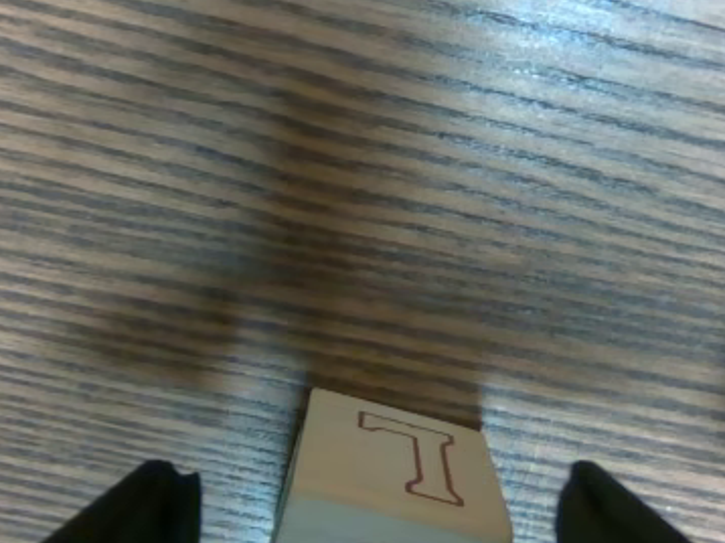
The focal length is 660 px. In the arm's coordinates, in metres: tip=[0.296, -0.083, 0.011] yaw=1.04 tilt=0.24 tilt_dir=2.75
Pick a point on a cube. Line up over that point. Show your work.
Cube: at (389, 541)
Where the gripper would land: (348, 500)
Offset right in the image ~ 0.006 m
Offset up in the image ~ 0.001 m
Image right, in the arm's axes = (cos(yaw), sin(yaw)) = (cos(1.04), sin(1.04)) = (0.506, 0.862)
Image up, in the arm's axes = (-sin(yaw), cos(yaw)) = (-0.862, 0.506)
Move = offset right * image right + offset up * image up = 0.006 * (0.506, 0.862) + 0.001 * (-0.862, 0.506) = (0.002, 0.006) m
Target = tip + move = (0.296, -0.083) + (0.002, 0.006) = (0.298, -0.077) m
Length of the move = sqrt(0.002**2 + 0.006**2) = 0.006 m
Already lined up (within 0.02 m)? 0.006 < 0.02, so yes
